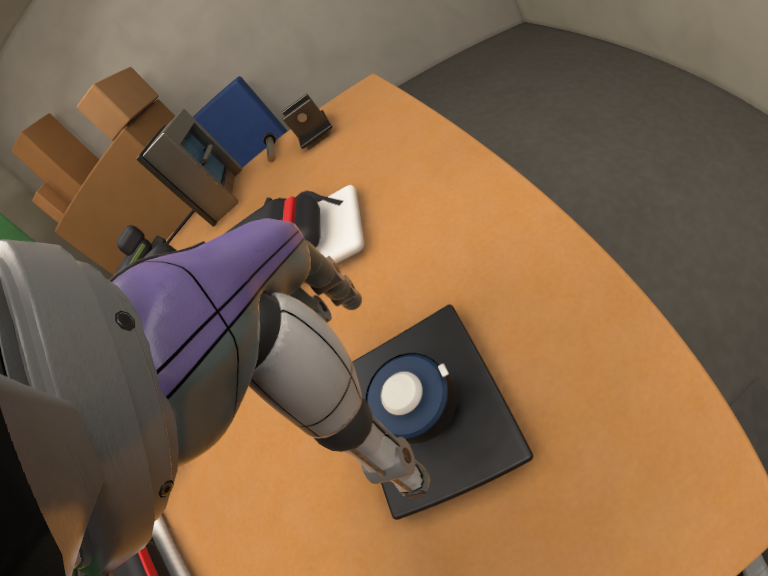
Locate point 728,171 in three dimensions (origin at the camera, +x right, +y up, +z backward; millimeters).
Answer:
(1386, 469, -830)

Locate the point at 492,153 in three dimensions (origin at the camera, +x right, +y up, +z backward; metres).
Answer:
(0.153, 0.190, -0.445)

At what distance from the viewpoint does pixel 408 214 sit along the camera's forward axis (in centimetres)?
46.0

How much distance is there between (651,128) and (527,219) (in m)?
1.459

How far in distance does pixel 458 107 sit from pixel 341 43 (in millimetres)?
1095

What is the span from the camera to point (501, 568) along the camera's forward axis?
19.6 cm

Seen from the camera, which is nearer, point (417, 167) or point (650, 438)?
point (650, 438)

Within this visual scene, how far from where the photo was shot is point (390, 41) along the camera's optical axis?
7.261 ft

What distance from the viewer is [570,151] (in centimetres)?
129.4

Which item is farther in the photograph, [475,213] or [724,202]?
[724,202]

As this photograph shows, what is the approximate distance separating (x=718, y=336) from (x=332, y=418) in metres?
1.153

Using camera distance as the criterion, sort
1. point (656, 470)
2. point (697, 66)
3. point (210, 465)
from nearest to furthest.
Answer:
1. point (656, 470)
2. point (210, 465)
3. point (697, 66)

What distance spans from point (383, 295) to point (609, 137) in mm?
1474

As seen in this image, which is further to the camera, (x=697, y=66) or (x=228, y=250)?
(x=697, y=66)

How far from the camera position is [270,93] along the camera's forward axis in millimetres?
2255

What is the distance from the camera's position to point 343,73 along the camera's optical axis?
231.3cm

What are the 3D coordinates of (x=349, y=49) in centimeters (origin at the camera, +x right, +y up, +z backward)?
(-26.3, 181.8, -218.4)

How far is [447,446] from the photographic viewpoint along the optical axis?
0.858ft

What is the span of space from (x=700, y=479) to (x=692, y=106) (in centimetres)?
187.6

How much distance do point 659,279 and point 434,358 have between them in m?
0.996

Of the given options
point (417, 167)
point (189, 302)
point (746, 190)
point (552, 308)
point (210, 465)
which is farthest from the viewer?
point (746, 190)

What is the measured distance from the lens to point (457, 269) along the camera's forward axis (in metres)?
0.373

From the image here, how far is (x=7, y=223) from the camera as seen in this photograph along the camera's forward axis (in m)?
1.081
